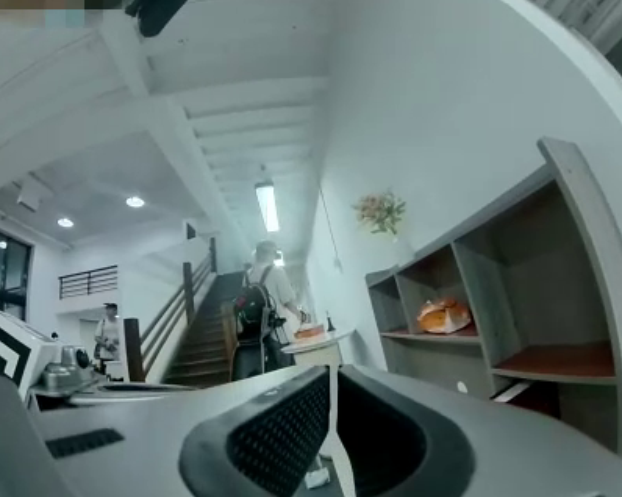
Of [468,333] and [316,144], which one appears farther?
[316,144]

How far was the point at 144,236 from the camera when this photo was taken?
142.13 inches

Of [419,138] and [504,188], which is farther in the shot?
[419,138]

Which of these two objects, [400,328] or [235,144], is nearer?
[400,328]

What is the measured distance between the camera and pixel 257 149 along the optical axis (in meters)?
2.38

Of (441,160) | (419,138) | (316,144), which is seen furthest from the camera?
(316,144)

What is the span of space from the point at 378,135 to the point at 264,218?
2.33 meters

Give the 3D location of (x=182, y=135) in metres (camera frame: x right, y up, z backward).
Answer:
(-1.103, 0.949, -1.788)

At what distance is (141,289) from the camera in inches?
131.94

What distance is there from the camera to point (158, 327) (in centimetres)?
354.9

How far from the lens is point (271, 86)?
1490mm

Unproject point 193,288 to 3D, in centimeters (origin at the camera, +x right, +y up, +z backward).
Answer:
(-227.0, -75.4, -431.3)

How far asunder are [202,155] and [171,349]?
3.24 meters

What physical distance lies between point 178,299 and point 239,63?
13.442 ft

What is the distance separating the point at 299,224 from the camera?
4.02m

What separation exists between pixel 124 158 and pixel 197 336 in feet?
9.92

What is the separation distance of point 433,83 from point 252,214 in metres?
3.41

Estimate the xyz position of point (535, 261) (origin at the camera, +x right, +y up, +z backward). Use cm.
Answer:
(44.1, -2.6, -34.8)

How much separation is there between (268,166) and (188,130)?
1.00 meters

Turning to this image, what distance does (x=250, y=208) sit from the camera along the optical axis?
350.3 centimetres

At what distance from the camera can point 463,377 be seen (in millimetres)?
604

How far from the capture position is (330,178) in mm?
1920

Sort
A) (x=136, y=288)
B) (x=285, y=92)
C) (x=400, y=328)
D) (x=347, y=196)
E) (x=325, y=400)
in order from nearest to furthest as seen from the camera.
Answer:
1. (x=325, y=400)
2. (x=400, y=328)
3. (x=347, y=196)
4. (x=285, y=92)
5. (x=136, y=288)
